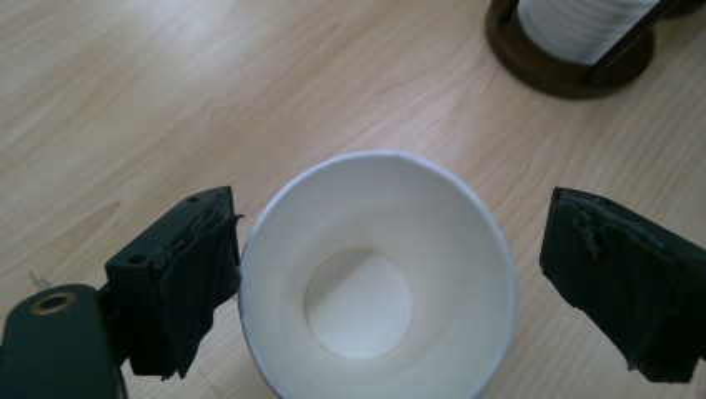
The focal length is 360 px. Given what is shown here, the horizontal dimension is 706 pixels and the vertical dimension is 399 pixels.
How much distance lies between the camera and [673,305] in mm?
60

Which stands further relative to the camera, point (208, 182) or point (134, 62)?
point (134, 62)

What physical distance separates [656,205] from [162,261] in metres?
0.249

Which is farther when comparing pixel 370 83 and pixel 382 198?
pixel 370 83

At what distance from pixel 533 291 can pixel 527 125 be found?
3.93 inches

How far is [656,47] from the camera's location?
245 millimetres

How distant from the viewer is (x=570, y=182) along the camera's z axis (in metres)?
0.206

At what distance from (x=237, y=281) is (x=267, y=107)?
0.494ft

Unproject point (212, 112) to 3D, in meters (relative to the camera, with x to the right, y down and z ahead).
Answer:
(-0.083, -0.052, 0.214)

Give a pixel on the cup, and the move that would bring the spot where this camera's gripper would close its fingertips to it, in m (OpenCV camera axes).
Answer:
[373, 281], offset (0.001, 0.035, 0.068)

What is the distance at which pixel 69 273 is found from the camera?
0.581 ft

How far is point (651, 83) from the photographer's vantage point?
233 millimetres

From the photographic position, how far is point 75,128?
20.7cm

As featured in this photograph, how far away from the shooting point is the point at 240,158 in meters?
0.203

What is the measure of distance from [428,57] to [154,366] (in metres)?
0.227

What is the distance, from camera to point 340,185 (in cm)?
11.9

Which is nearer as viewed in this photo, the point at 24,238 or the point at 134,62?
the point at 24,238

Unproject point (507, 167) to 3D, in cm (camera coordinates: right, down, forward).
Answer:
(9.0, -1.8, 20.8)
